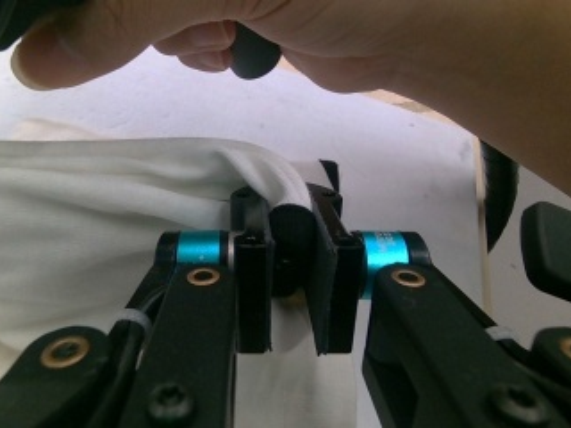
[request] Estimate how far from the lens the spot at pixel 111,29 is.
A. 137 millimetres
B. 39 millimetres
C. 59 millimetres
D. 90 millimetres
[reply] D
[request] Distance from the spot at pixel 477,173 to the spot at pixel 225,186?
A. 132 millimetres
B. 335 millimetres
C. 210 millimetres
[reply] C
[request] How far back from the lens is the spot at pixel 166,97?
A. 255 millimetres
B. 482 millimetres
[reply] A
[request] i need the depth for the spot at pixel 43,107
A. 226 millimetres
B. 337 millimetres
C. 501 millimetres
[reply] A
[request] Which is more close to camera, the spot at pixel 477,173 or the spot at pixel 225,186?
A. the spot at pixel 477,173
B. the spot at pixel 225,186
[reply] B
